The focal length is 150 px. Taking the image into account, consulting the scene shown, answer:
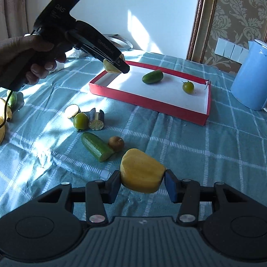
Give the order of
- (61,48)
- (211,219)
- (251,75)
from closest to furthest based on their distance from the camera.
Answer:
(211,219)
(61,48)
(251,75)

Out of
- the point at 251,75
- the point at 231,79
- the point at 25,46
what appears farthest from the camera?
the point at 231,79

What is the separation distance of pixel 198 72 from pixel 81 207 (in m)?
0.596

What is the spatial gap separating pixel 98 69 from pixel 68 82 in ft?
0.393

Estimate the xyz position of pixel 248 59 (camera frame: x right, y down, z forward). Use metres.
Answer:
(0.375, -0.250, 0.356)

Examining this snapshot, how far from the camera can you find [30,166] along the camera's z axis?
25.5 centimetres

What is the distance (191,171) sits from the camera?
265 mm

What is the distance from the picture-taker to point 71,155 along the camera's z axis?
28.0 cm

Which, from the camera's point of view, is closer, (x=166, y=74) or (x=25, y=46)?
(x=25, y=46)

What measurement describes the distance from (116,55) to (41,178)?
0.250 m

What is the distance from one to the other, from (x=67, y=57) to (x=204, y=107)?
1.891 ft

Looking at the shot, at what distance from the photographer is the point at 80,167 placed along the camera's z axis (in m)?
0.263

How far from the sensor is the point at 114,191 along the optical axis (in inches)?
4.15

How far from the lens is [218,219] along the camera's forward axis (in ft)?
0.158

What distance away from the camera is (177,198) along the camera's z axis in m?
0.091

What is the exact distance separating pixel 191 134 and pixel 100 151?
0.199 m

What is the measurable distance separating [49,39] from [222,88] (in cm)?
53.9

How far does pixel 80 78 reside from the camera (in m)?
0.467

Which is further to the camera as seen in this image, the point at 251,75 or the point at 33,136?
the point at 251,75

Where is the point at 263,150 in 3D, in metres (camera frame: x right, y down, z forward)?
(0.342, 0.043, 0.295)

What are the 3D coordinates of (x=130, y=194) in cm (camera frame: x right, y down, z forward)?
(-0.5, 9.9, 23.5)

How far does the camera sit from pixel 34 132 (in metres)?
0.313

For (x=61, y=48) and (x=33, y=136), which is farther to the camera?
(x=33, y=136)
